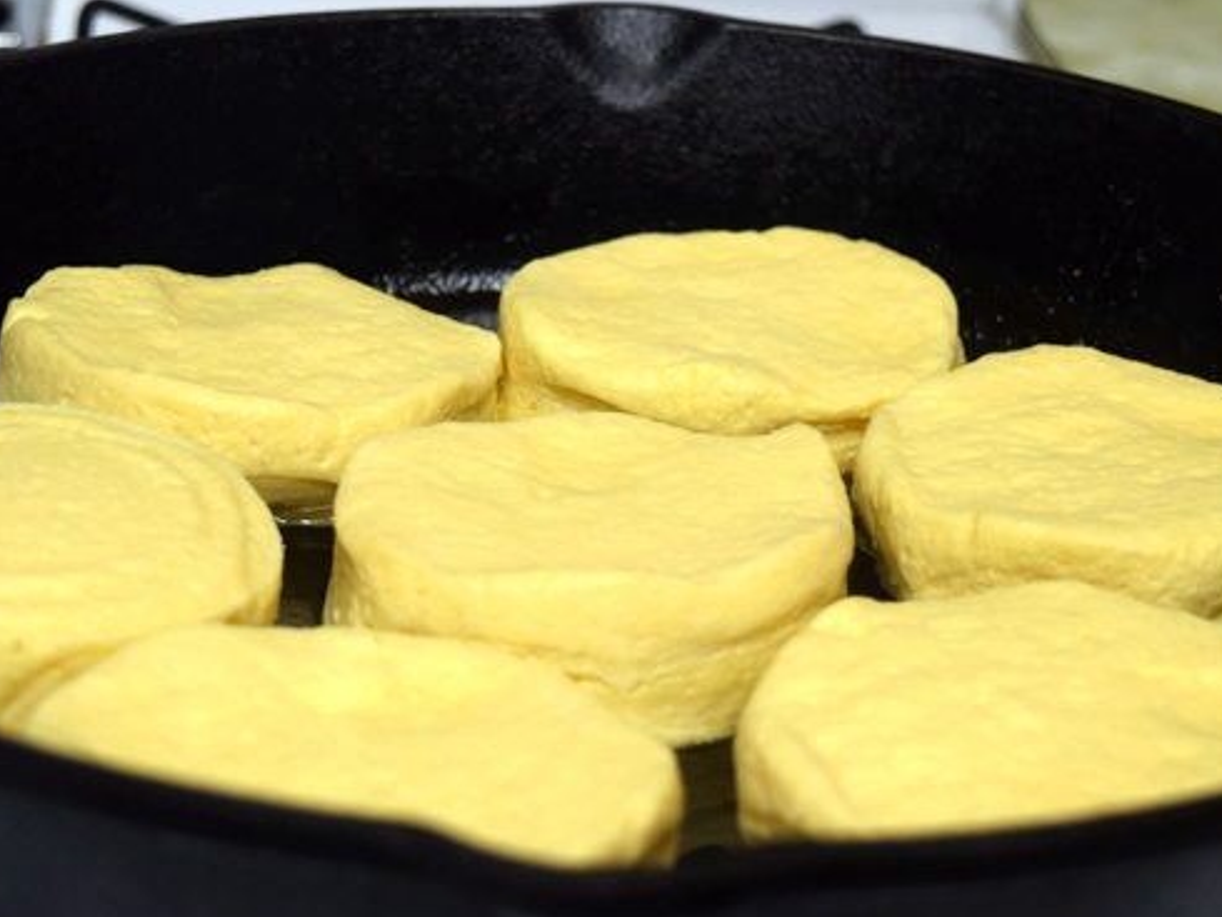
The depth at the pale yellow biscuit seen at [381, 735] is fifteen inches.
Lengthwise, the pale yellow biscuit seen at [381, 735] comes in at around three inches.
